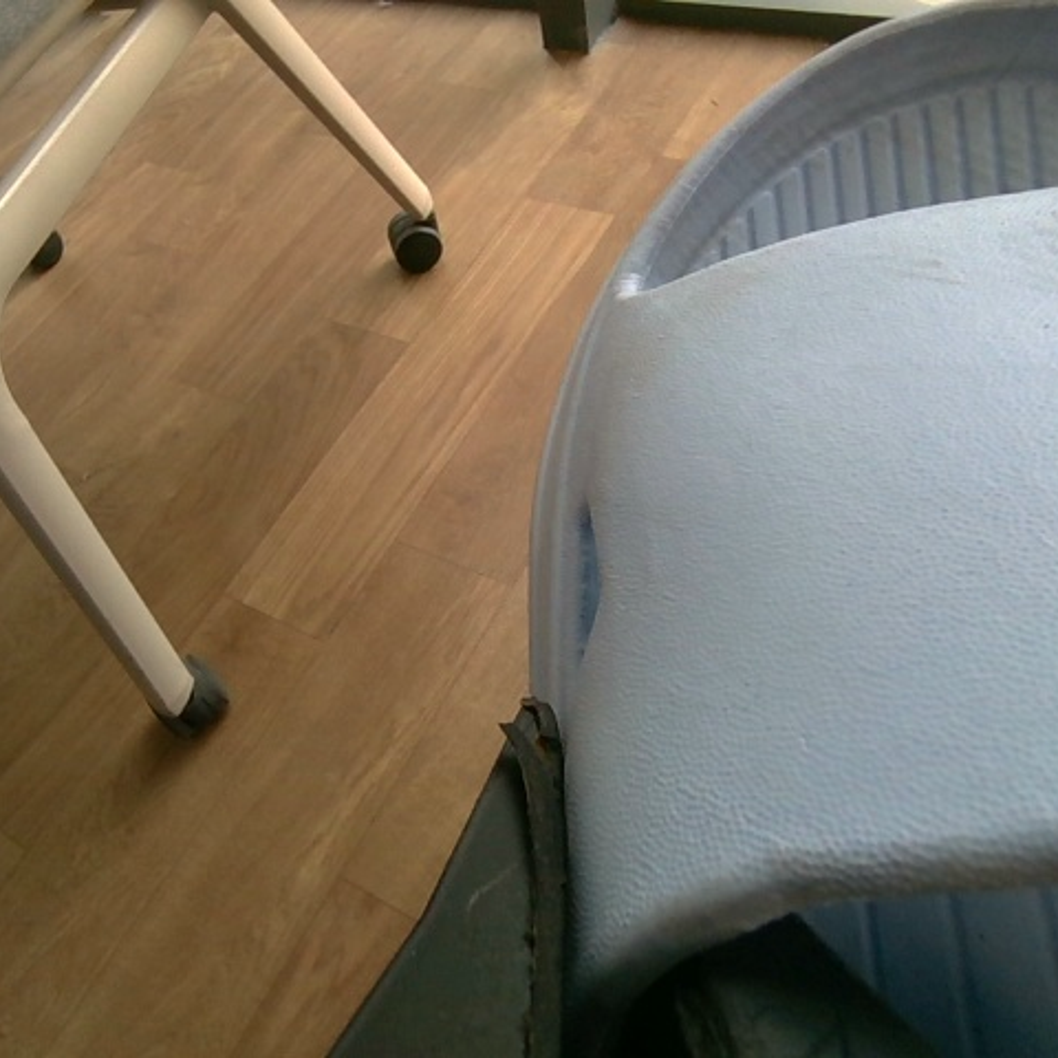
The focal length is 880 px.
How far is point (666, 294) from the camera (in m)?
0.105
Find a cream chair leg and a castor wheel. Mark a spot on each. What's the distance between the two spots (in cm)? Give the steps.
Cream chair leg: pixel (16, 219), depth ≈ 41.9 cm
Castor wheel: pixel (413, 236), depth ≈ 82.0 cm
Difference in the image plane ≈ 20.3 cm
Depth difference = 82.0 - 41.9 = 40.1 cm
Total distance = √(difference in the image plane² + depth difference²) = √(20.3² + 40.1²) = 44.9 cm
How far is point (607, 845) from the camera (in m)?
0.067
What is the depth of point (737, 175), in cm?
12.5
